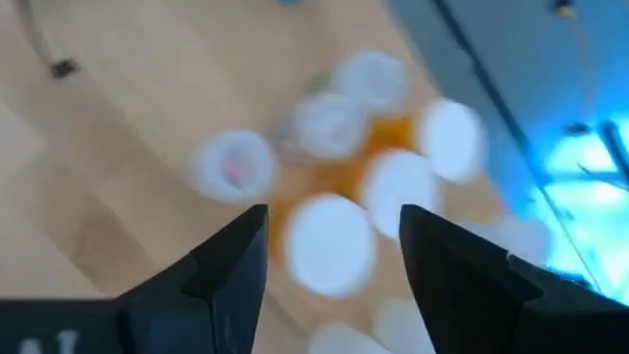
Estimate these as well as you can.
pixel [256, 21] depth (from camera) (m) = 0.23
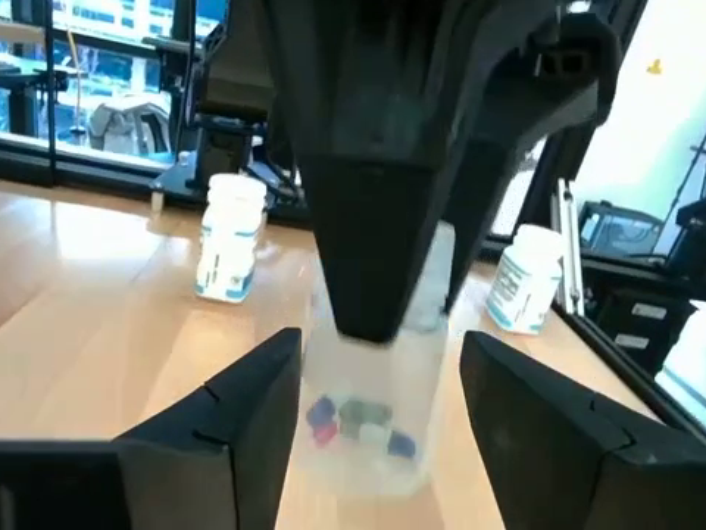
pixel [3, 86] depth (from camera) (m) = 1.53
